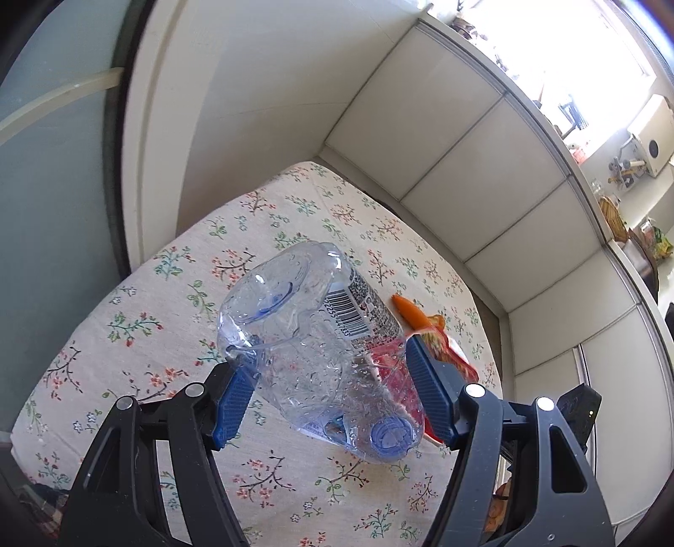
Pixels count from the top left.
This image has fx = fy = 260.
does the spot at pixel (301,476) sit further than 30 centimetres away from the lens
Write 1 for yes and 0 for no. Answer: 0
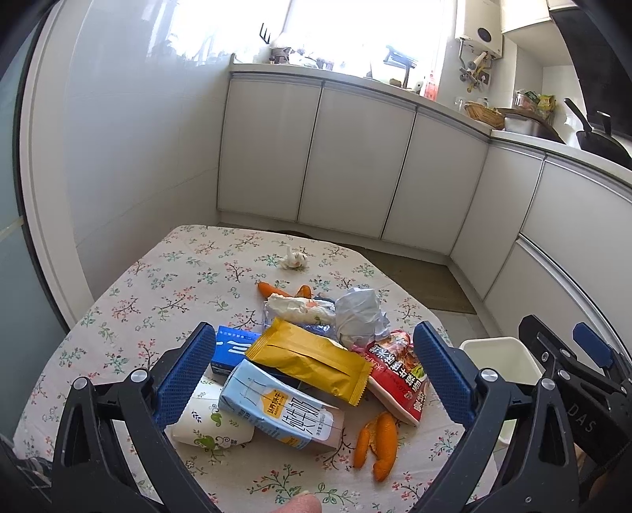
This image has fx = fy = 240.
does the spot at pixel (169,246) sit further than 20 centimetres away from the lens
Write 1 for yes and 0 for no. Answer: 1
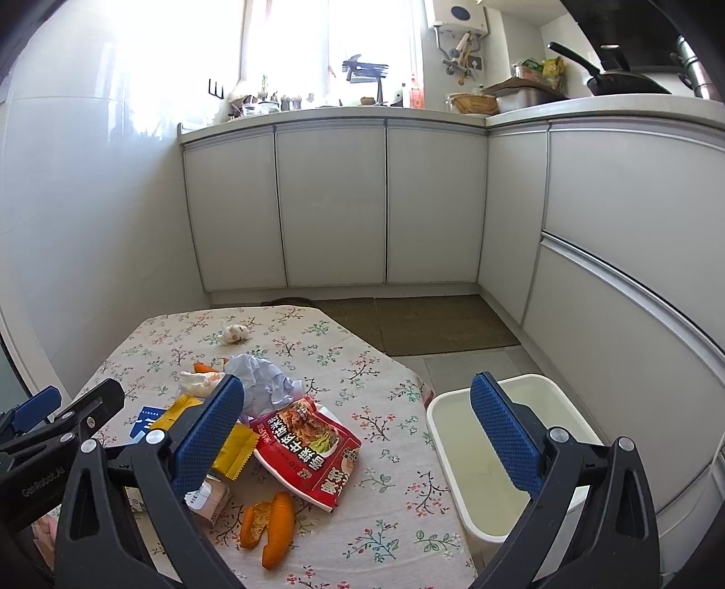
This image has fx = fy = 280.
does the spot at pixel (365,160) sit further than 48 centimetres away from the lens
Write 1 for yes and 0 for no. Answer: 1
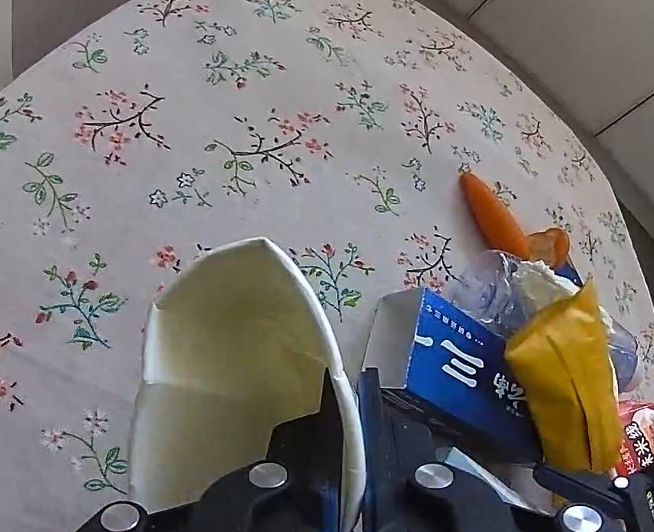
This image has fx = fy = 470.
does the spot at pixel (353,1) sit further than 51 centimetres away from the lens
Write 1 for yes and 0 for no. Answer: 0
